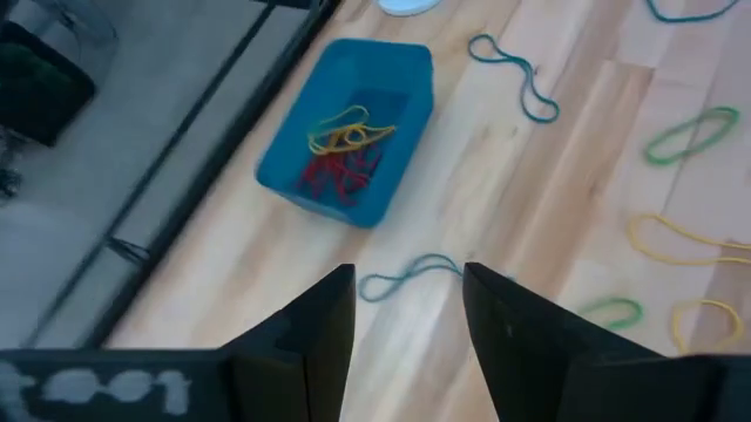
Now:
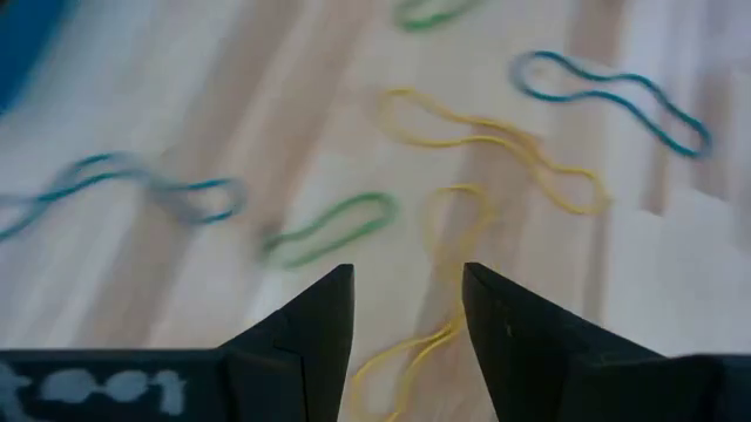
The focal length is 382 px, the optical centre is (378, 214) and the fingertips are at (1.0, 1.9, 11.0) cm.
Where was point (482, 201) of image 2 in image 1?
[734, 316]
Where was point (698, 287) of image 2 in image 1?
out of view
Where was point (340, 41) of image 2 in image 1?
[594, 175]
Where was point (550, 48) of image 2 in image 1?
out of view
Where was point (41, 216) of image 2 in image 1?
[396, 289]
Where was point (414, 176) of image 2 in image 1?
[662, 287]
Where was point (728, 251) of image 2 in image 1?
out of view
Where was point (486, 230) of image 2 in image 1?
[739, 344]
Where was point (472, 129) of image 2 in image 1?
[720, 250]
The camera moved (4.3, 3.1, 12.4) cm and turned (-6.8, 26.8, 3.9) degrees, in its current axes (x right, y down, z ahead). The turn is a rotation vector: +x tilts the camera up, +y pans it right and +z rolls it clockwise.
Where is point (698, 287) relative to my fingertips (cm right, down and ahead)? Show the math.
Same point in image 1: out of view, so can't triangulate
Estimated depth ~ 23.3 cm
Right of the camera ~ 19.9 cm
Down from the camera ~ 4.5 cm
Offset = (right, down, depth) - fingertips = (19.9, 4.5, 23.3) - (1.0, 1.9, 11.0) = (18.9, 2.6, 12.3) cm
Would the fingertips close on that exact spot? no
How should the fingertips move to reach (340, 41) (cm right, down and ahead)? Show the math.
Same point in image 1: (594, 175)
Lens distortion: small
Corrected for the turn = (594, 175) rotated by (6.8, -26.8, -3.9) degrees = (394, 128)
Shift in y = 128 - 41 = 87 px
Pixels from centre = 128 - 214 = -86 px
Depth = (focal length * move down - pixels from centre * move ahead) / shift = (382 * 3.1 - (-86) * 12.4) / 87 = (1184.2 - (-1066.4)) / 87 = 2250.6 / 87 = 25.9 cm
Right of the camera ~ -2.5 cm
Down from the camera ~ -11.9 cm
Offset = (right, down, depth) - fingertips = (-2.5, -11.9, 25.9) - (1.0, 1.9, 11.0) = (-3.5, -13.8, 14.9) cm
Would the fingertips close on that exact spot? no
